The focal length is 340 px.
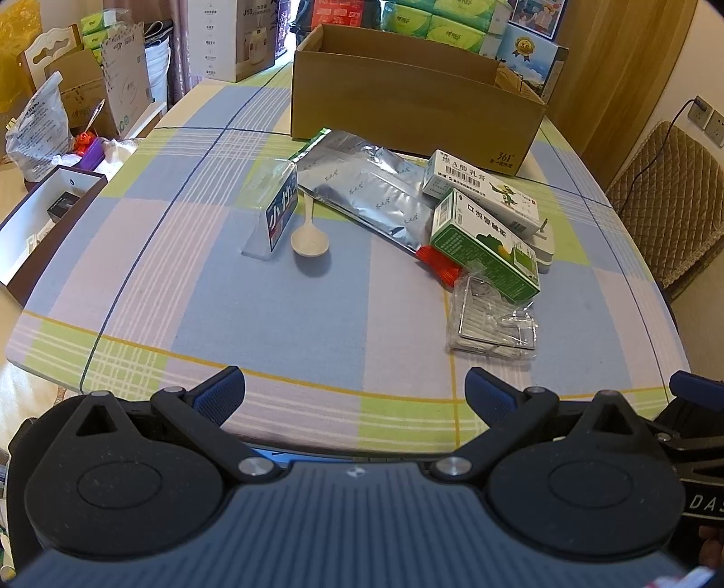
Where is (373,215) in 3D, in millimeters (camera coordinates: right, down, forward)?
(17, -70, 319)

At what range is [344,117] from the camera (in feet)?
1.300

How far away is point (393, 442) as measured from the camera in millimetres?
213

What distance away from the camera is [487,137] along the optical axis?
0.404 m

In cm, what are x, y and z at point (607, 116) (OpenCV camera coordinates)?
(79.0, -53.6, 73.4)

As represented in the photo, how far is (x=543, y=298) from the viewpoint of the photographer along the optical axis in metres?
0.317

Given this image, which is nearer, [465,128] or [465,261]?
[465,261]

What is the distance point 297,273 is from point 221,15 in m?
0.527

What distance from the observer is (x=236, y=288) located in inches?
10.66

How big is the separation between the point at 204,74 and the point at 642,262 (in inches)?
34.40

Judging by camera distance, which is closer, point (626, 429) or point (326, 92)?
point (626, 429)

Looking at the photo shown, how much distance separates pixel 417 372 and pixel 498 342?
0.076 m

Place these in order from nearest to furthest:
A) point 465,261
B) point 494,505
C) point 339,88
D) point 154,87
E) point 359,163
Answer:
point 494,505 → point 465,261 → point 359,163 → point 339,88 → point 154,87

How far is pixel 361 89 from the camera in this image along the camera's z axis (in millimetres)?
361

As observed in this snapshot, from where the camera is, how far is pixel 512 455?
59mm

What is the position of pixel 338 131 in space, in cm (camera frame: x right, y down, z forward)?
(-2.0, -17.6, 35.2)

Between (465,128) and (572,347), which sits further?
(465,128)

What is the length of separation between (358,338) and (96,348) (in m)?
0.218

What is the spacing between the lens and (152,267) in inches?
10.57

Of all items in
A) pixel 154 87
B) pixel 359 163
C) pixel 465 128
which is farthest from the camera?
pixel 154 87

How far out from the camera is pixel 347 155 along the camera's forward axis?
12.74 inches

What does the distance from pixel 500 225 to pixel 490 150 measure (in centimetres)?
19.0

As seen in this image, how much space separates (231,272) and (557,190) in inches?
19.56
